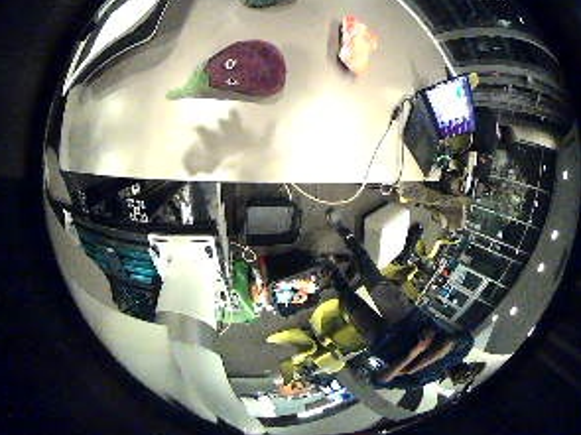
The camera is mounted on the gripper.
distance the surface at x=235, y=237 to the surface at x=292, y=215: 45 cm.
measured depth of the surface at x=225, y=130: 23 cm.
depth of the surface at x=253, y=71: 14 cm.
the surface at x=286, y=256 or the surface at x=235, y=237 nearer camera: The surface at x=235, y=237.
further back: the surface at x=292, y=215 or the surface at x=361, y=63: The surface at x=292, y=215.
